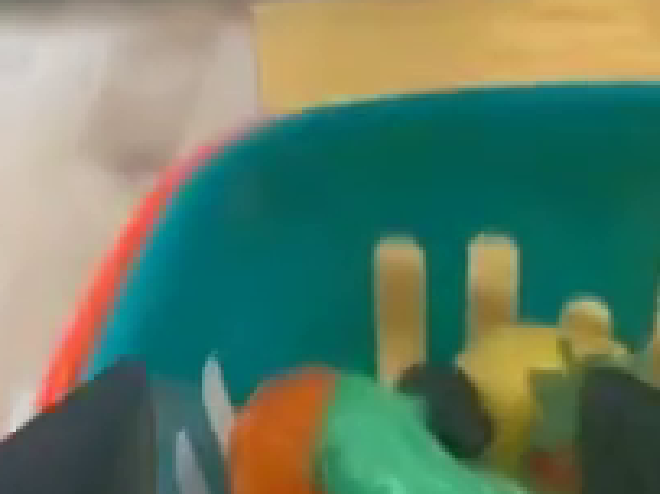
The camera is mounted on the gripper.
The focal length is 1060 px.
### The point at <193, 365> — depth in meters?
Around 0.264 metres.

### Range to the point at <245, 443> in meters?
Around 0.273 metres.

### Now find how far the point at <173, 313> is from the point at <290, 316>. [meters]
Around 0.053 metres.

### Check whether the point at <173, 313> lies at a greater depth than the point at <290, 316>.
Nope.

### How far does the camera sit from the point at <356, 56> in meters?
Around 0.510 metres.

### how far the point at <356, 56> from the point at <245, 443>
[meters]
Around 0.278 metres.

